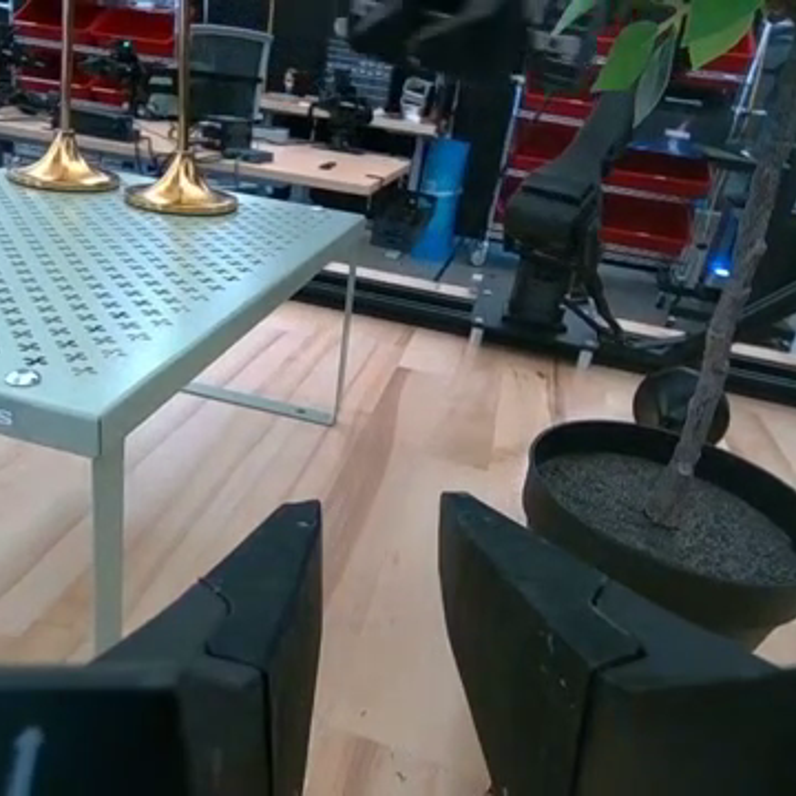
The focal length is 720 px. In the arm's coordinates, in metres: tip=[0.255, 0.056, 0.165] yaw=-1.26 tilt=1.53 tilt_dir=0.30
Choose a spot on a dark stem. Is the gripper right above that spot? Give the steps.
Dark stem: at (792, 89)
Going straight down, the gripper lands: below the image
Gap right in the image: about 0.134 m
Gap up in the image: about 0.158 m
Image right, in the arm's axes = (cos(yaw), sin(yaw)) = (cos(-1.26), sin(-1.26)) = (0.306, -0.952)
Image up, in the arm's axes = (-sin(yaw), cos(yaw)) = (0.952, 0.306)
Move = gap right * image right + gap up * image up = 0.134 * (0.306, -0.952) + 0.158 * (0.952, 0.306) = (0.191, -0.079) m
Target = tip + move = (0.255, 0.056) + (0.191, -0.079) = (0.446, -0.023) m
Distance to move = sqrt(0.191^2 + (-0.079)^2) = 0.207 m
Lined up (within 0.02 m)? 0.207 >= 0.02, so no
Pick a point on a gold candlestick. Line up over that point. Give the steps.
Gold candlestick: at (60, 173)
Going straight down, the gripper lands: below the image
Gap right in the image: about -0.166 m
Gap up in the image: about 0.346 m
Image right, in the arm's axes = (cos(yaw), sin(yaw)) = (cos(-1.26), sin(-1.26)) = (0.306, -0.952)
Image up, in the arm's axes = (-sin(yaw), cos(yaw)) = (0.952, 0.306)
Move = gap right * image right + gap up * image up = -0.166 * (0.306, -0.952) + 0.346 * (0.952, 0.306) = (0.279, 0.264) m
Target = tip + move = (0.255, 0.056) + (0.279, 0.264) = (0.534, 0.320) m
Distance to move = sqrt(0.279^2 + 0.264^2) = 0.384 m
Already lined up (within 0.02 m)? 0.384 >= 0.02, so no
